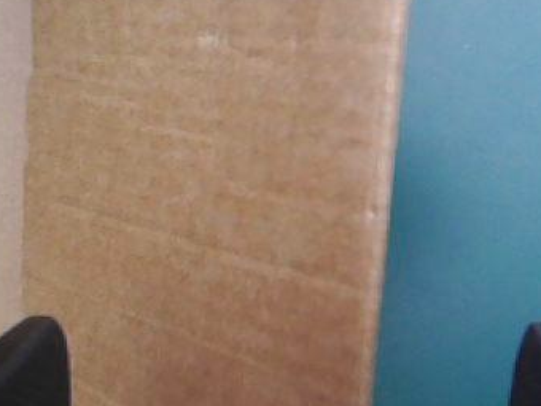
How much more forward travel do the fingers need to be level with the teal-green tabletop cover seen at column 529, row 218? Reply in plain English.
Roughly 104mm ahead of the tips.
left or right to line up w/ the teal-green tabletop cover? Reply in plain English.
I'm going with right.
